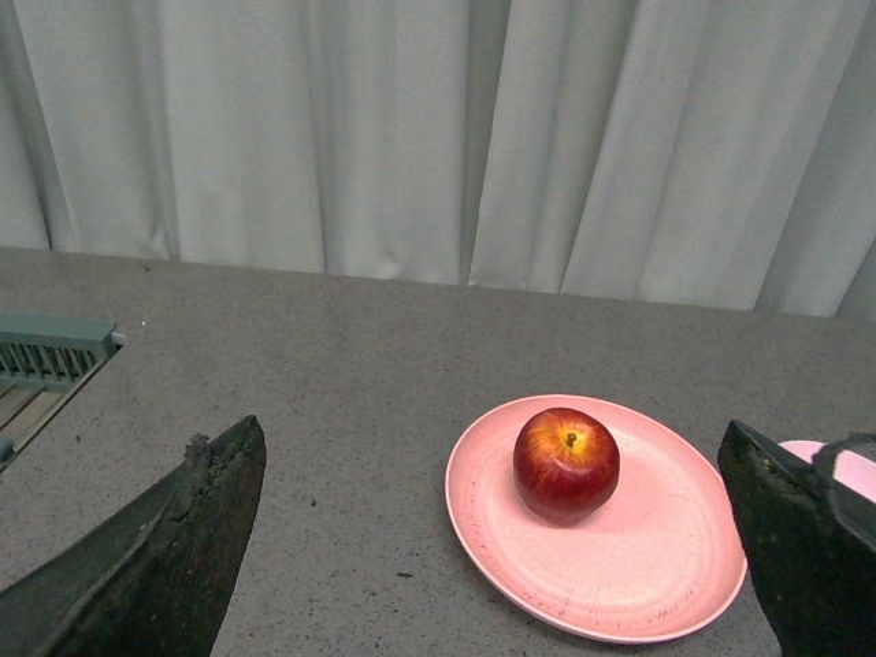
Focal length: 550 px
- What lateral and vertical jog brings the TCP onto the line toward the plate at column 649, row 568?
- 145 mm right, 276 mm down
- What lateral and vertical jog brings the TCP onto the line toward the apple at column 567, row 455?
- 84 mm right, 203 mm down
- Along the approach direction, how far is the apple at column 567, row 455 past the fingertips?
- around 219 mm
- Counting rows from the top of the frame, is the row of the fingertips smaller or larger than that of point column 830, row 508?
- smaller
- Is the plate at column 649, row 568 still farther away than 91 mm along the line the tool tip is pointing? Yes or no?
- yes
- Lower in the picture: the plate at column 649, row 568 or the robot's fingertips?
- the plate at column 649, row 568
